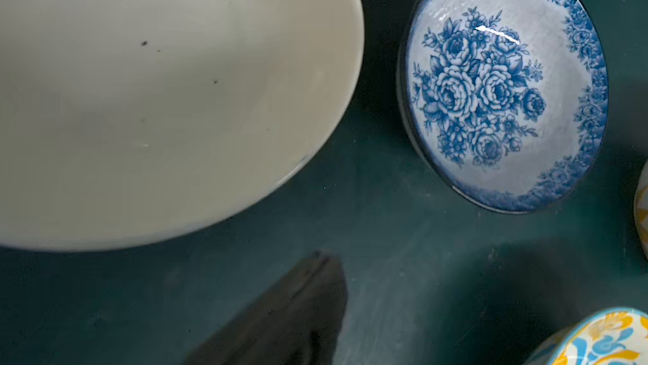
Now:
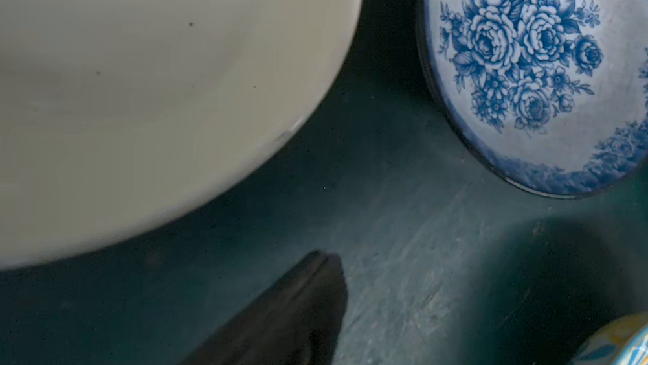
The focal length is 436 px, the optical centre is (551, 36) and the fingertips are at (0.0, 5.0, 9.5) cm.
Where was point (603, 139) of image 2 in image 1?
[544, 170]
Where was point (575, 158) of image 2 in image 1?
[522, 186]
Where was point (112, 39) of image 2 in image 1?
[152, 93]
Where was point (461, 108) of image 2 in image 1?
[430, 146]
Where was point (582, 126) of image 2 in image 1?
[528, 162]
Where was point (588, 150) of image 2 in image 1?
[533, 179]
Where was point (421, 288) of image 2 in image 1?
[392, 307]
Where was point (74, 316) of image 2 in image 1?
[102, 326]
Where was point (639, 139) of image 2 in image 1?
[573, 169]
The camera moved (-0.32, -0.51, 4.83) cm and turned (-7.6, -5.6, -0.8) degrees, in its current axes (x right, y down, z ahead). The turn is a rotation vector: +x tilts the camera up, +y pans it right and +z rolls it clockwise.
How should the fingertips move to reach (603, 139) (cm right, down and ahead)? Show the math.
Match in image 1: (544, 170)
Lens distortion: small, but non-square pixels can throw off triangulation
Depth by eye ≈ 18.1 cm
Right of the camera ≈ 2.1 cm
Down from the camera ≈ 4.0 cm
Offset = (right, down, depth) − fingertips = (2.1, 4.0, 18.1) − (0.0, 5.0, 9.5) = (2.1, -1.0, 8.6) cm
Between the fingers? no
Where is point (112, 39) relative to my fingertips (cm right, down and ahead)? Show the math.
Match in image 1: (152, 93)
Lens distortion: small
Without the rotation = (152, 93) rotated by (7.6, 5.6, 0.8) degrees = (226, 28)
Shift in x = 226 − 112 = 114 px
Pixels from centre = 226 − 551 = -325 px
Depth = (focal length × move right − pixels from centre × move ahead) ÷ shift = (436 × (-0.32) − (-325) × 4.83) ÷ 114 = (-139.52 − (-1569.75)) ÷ 114 = 1430.23 ÷ 114 = 12.5 cm
Right of the camera = (x − centre x) × depth ÷ focal length = (112 − 551) × 12.5 ÷ 436 = -12.6 cm
Down from the camera = (y − centre y) × depth ÷ focal length = (39 − 36) × 12.5 ÷ 436 = 0.1 cm
Offset = (right, down, depth) − fingertips = (-12.6, 0.1, 12.5) − (0.0, 5.0, 9.5) = (-12.6, -4.9, 3.0) cm
Between the fingers? no
